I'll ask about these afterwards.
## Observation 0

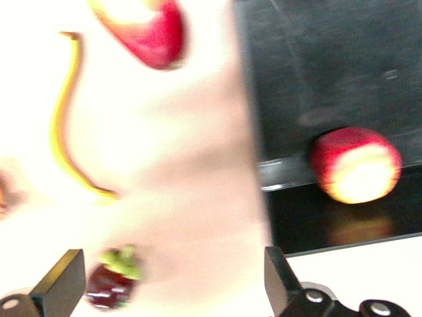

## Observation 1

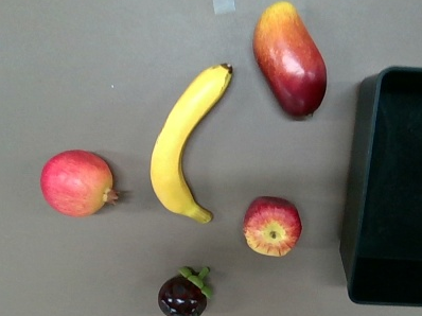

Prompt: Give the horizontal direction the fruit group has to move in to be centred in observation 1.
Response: Left.

